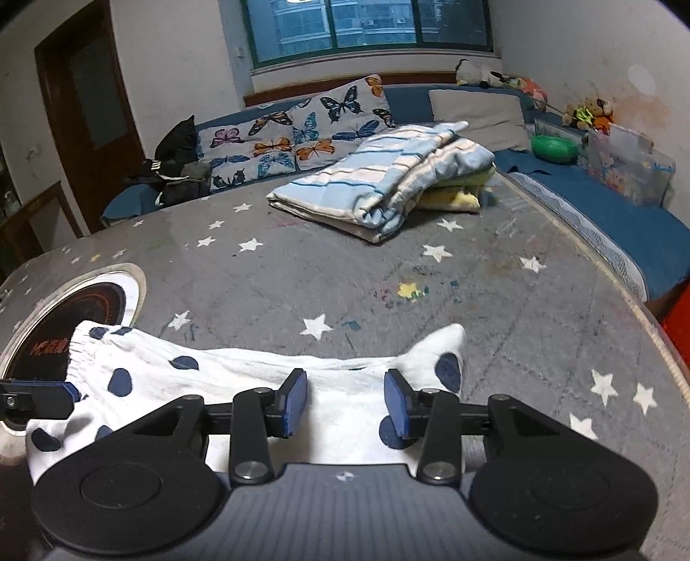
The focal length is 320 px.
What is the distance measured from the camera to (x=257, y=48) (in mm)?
2019

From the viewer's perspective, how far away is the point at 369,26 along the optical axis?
76.02 inches

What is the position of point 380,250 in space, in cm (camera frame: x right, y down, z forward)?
(3.4, -4.8, 31.6)

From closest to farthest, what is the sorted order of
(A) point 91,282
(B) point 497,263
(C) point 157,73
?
(B) point 497,263 → (A) point 91,282 → (C) point 157,73

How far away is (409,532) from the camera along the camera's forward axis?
0.043m

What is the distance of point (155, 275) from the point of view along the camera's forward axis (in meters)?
0.350

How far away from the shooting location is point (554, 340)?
0.657ft

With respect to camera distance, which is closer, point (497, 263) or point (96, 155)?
point (497, 263)

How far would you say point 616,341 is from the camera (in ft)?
0.598

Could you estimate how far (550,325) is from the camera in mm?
211

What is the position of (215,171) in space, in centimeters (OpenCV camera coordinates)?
(-74.1, -72.3, 162.4)

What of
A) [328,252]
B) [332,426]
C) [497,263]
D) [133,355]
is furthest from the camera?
[328,252]

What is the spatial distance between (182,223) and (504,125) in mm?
1875

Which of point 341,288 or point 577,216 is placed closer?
point 341,288

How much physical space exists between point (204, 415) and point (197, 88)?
229.4cm

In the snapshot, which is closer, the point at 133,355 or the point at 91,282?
the point at 133,355

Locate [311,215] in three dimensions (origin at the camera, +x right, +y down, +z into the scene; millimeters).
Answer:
(-41, -100, 374)

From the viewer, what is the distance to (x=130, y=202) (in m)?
1.265

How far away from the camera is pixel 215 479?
5.2 centimetres

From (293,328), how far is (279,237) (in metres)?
0.152

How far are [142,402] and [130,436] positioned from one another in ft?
0.408

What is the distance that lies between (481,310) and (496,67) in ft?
9.168

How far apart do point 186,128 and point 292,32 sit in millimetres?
1309
